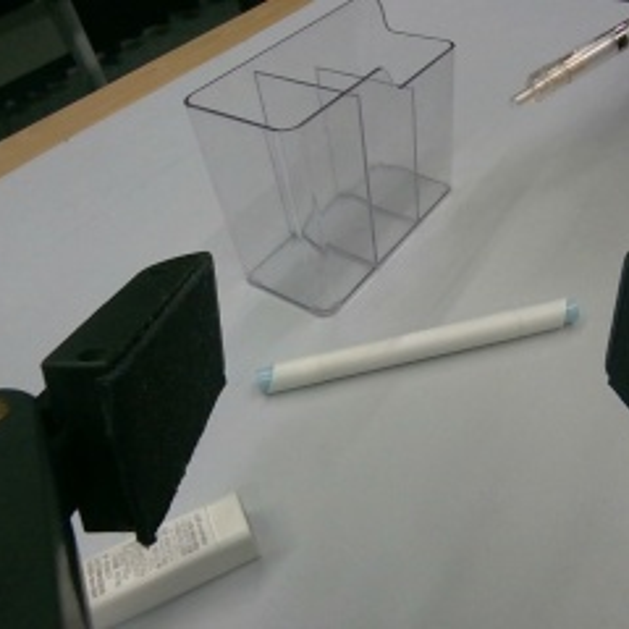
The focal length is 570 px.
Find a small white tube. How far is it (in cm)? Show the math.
Pixel: (457, 336)
Endpoints: (258, 382), (577, 310)
Size in the image = sqrt((577 - 258)^2 + (382 - 310)^2) = 327 px
True size: about 14.6 cm
Distance = focal length * true size / size in the image = 570 * 14.6 / 327 = 25.4 cm
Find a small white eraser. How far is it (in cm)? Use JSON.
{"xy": [134, 575], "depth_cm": 18.3}
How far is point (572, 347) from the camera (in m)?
0.255
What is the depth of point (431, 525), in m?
0.207
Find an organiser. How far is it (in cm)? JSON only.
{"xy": [321, 124], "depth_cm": 21.9}
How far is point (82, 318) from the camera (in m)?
0.299
